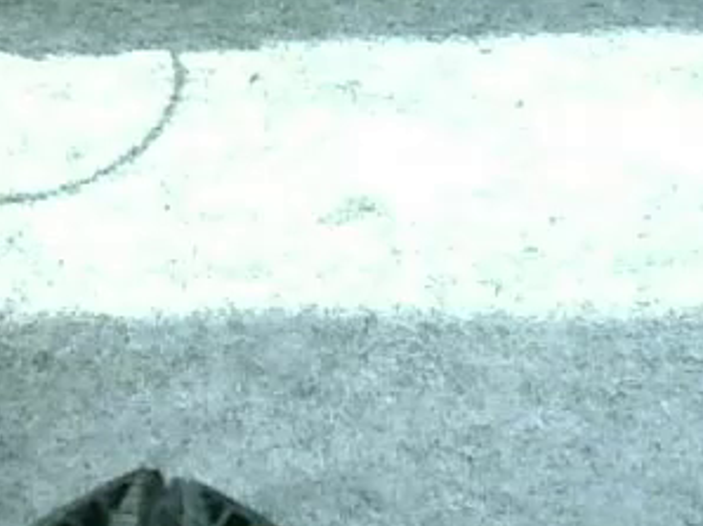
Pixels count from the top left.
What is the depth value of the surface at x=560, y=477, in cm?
Close to 21.7 cm.

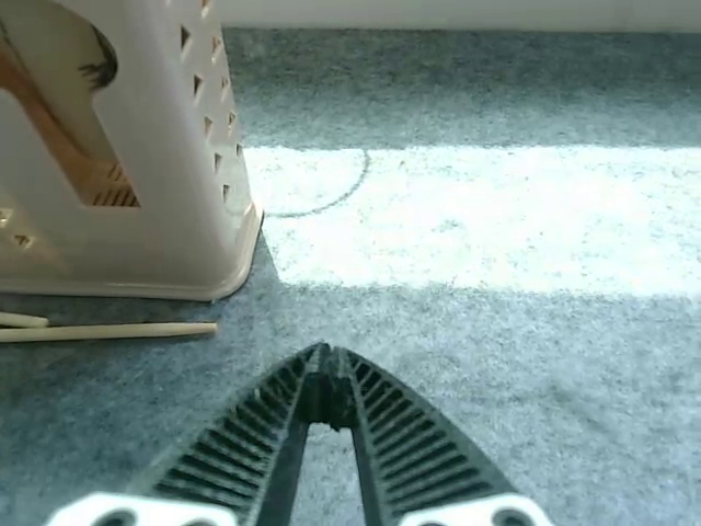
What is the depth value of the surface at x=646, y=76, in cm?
Close to 35.7 cm.

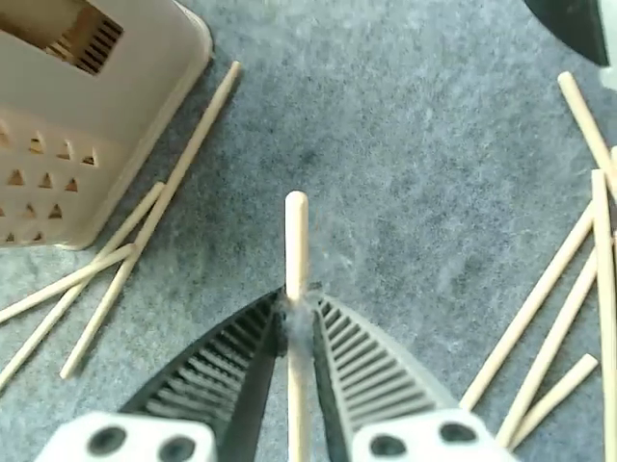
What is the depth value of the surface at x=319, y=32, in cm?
Close to 21.1 cm.

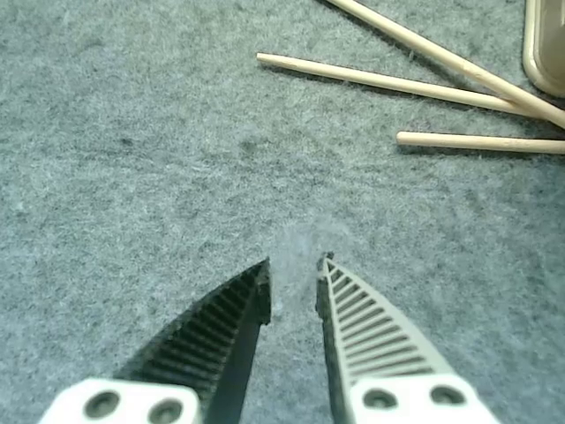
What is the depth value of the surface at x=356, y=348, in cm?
Close to 9.0 cm.

